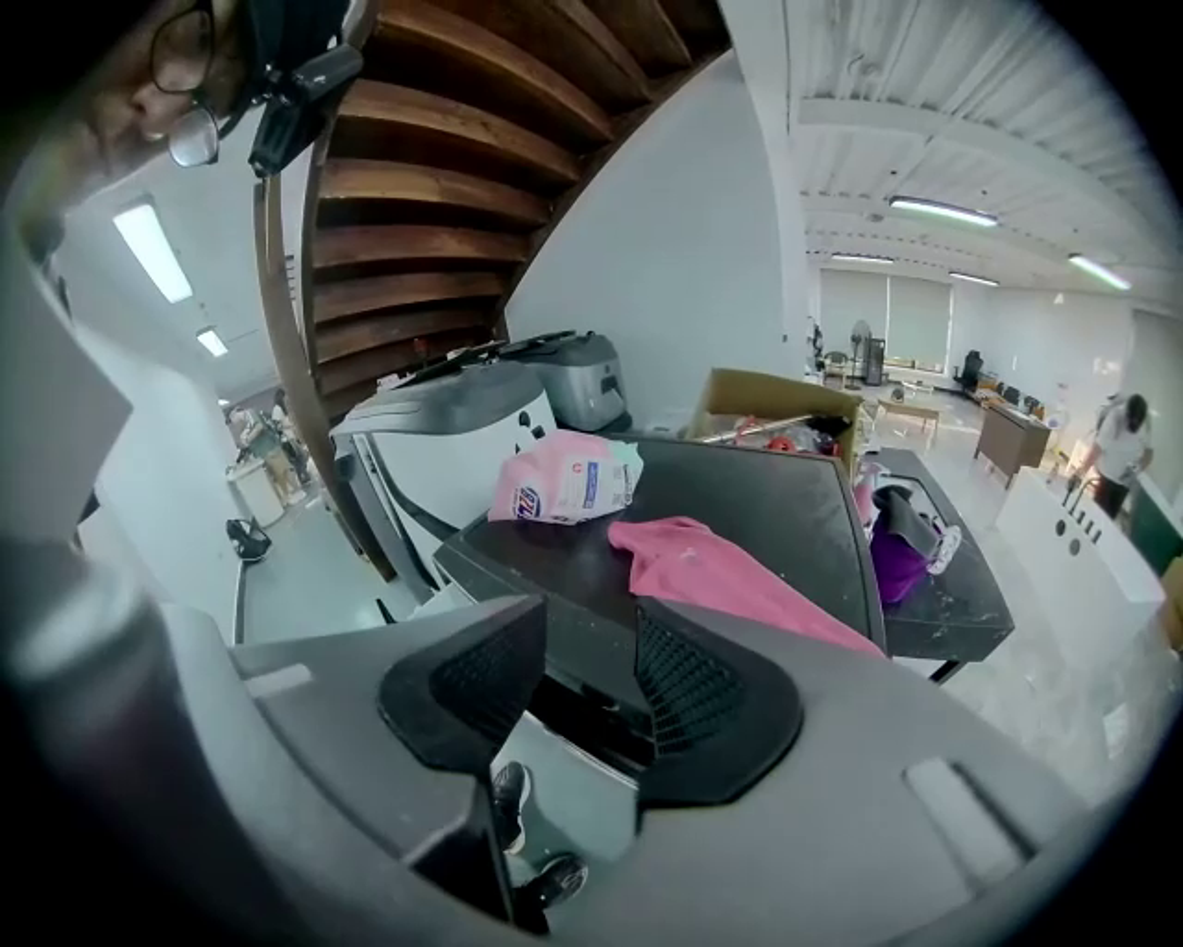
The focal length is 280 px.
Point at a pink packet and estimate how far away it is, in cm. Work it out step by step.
Location: (566, 483)
Endpoints: (563, 524), (568, 432)
Apparent span = sqrt((568 - 563)**2 + (524 - 432)**2) = 92 px
True span ~ 13.4 cm
Distance = focal length * true span / apparent span = 280 * 13.4 / 92 = 40.8 cm
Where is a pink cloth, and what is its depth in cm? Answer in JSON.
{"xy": [723, 574], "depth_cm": 28.0}
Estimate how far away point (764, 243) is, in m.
0.93
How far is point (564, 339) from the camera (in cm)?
121.0
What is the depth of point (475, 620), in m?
0.08
